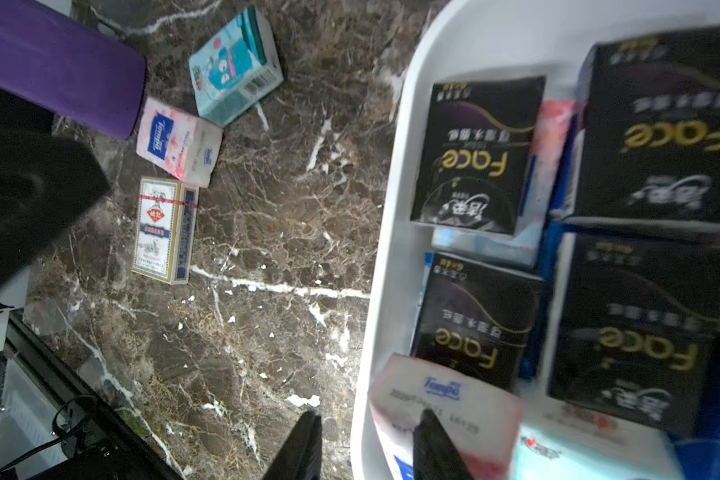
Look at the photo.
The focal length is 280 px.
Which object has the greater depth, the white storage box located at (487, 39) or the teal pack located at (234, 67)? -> the teal pack
